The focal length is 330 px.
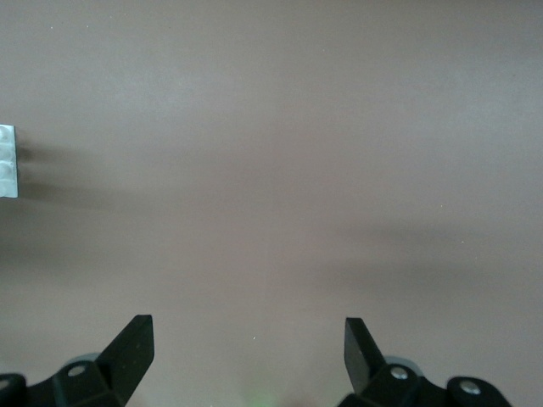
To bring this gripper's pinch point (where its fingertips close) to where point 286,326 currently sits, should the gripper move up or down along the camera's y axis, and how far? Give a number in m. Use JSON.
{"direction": "down", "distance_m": 0.170}

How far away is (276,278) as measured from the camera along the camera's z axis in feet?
1.980

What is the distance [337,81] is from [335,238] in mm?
268

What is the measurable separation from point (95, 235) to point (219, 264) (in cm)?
23.3

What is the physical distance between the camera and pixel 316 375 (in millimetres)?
637

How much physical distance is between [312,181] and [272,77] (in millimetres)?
185

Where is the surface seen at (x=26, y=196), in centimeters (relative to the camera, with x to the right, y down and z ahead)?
(-44.6, -1.5, 58.7)

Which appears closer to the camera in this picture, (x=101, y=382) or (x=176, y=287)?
(x=101, y=382)

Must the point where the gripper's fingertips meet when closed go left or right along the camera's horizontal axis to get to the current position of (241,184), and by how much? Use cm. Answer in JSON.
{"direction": "left", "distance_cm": 4.6}

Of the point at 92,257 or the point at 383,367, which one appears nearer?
the point at 383,367

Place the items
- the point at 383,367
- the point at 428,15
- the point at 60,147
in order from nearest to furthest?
the point at 383,367, the point at 428,15, the point at 60,147

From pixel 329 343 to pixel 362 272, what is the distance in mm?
155

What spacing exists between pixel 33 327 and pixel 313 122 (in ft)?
2.166

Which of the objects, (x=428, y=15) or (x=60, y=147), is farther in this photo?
(x=60, y=147)

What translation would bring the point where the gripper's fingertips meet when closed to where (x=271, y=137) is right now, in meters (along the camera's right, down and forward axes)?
(0.008, -0.174, 0.395)

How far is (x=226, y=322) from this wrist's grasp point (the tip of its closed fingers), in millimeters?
492

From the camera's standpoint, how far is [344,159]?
0.563 meters

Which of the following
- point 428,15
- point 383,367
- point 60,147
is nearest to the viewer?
point 383,367

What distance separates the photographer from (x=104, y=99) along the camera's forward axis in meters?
0.554

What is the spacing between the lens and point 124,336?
0.431 ft

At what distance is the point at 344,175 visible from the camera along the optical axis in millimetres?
568

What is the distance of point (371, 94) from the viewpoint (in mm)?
542

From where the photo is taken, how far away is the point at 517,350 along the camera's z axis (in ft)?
2.021

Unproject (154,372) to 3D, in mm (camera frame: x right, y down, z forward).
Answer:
(-235, 332, 644)

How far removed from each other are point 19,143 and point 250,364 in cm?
58.3

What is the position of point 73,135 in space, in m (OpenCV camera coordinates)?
(-0.348, -0.121, 0.566)

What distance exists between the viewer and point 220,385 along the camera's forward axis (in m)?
0.646
